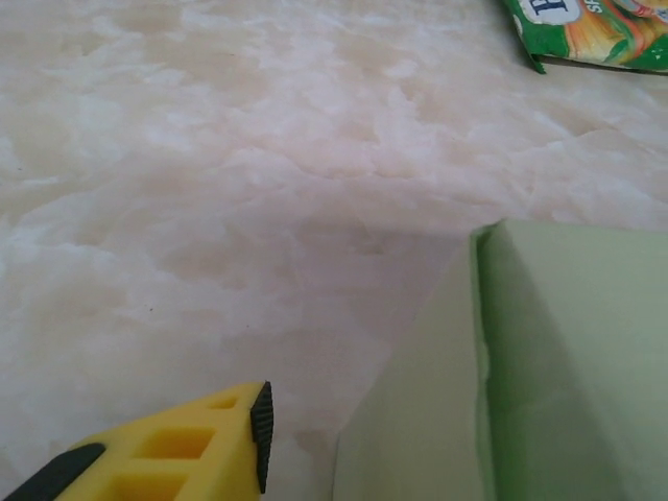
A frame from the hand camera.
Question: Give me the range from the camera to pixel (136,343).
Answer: 135 mm.

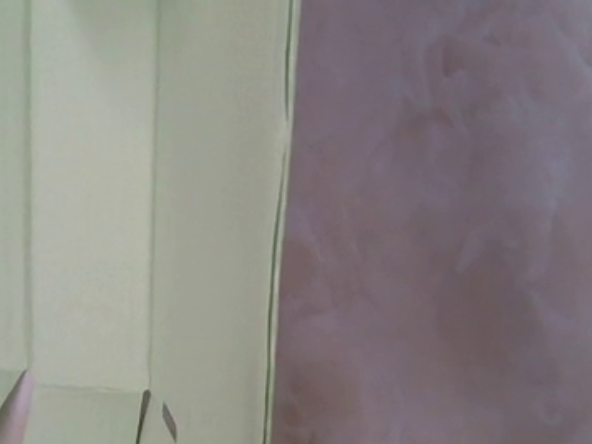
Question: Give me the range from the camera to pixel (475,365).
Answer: 232 mm.

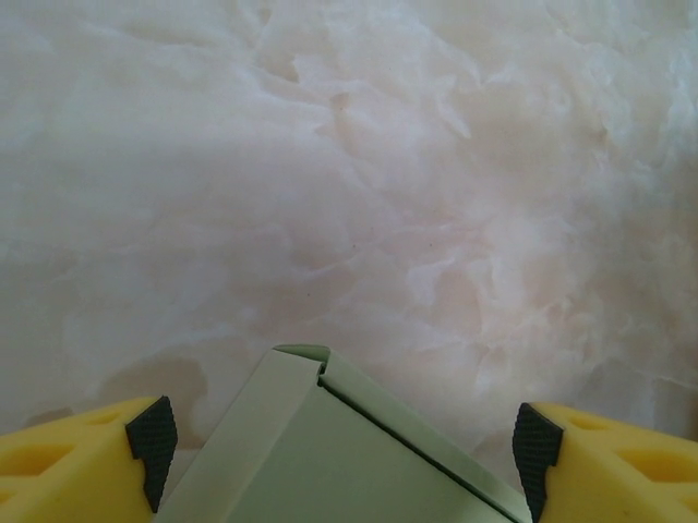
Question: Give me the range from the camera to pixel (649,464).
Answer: 70 mm.

